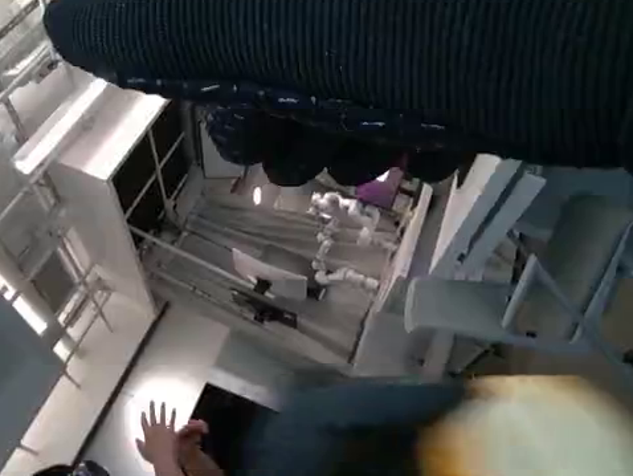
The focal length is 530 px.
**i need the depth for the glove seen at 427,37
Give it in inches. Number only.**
2.7

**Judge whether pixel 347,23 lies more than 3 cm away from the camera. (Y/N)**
Y

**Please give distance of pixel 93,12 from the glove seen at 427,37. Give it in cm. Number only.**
5.4

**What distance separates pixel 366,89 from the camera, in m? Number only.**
0.075

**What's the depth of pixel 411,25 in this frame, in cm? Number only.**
7.0

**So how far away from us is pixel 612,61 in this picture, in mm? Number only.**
63

